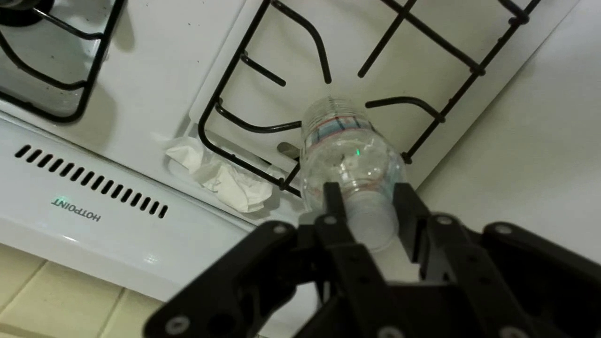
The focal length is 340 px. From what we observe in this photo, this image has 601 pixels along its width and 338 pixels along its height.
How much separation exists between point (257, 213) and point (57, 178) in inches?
8.86

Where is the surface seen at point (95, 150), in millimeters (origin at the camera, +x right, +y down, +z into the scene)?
(-246, -24, 409)

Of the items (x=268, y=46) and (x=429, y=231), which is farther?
(x=268, y=46)

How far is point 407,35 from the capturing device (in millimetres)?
370

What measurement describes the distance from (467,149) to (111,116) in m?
0.421

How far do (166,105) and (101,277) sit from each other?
19.6 centimetres

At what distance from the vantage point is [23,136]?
0.374 metres

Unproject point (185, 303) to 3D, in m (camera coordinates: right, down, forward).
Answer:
(-0.029, 0.033, 0.086)

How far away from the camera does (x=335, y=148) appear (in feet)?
0.664

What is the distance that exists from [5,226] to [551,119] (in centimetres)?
53.1

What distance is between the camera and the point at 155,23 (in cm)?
35.3

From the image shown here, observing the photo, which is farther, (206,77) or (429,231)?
(206,77)

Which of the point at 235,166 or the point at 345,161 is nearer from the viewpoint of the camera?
the point at 345,161

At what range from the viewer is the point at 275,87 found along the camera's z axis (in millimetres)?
387

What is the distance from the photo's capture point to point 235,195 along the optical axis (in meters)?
0.436

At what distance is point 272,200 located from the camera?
45.2 centimetres

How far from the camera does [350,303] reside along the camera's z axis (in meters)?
0.080

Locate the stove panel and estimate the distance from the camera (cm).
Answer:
(110, 232), 36.2 cm
